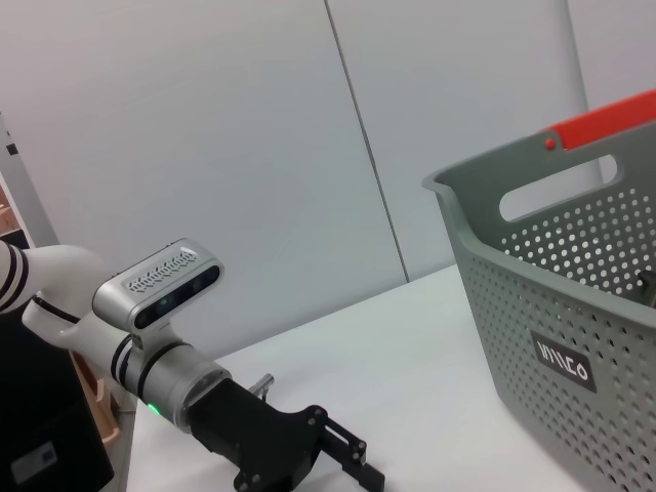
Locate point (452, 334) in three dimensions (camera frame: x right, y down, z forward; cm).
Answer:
(12.7, 9.2, 66.7)

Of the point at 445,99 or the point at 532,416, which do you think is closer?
the point at 532,416

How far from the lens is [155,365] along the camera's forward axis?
1.624 feet

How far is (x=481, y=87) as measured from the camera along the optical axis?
0.83m

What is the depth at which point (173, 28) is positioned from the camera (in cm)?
74.0

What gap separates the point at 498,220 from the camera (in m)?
0.52

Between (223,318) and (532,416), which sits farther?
(223,318)

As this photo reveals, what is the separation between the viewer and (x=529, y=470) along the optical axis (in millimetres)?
435

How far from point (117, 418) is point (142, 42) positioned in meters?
2.27

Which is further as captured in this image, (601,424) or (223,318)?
(223,318)

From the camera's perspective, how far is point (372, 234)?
844mm

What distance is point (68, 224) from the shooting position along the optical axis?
761mm

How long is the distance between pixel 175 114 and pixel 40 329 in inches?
13.07

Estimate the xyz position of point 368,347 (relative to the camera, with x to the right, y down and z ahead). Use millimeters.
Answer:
(39, 112, 703)

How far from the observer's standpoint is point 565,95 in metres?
0.86

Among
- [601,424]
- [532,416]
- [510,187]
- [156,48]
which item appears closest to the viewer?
[601,424]

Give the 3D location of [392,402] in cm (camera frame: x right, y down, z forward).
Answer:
(5.4, 14.2, 57.6)

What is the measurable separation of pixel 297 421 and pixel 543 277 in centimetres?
21.9

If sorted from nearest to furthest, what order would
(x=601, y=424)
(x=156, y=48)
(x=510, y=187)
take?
(x=601, y=424) < (x=510, y=187) < (x=156, y=48)

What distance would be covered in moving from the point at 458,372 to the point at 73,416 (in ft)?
1.63

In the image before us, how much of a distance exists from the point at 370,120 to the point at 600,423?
0.55 m

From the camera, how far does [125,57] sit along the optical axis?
735 mm
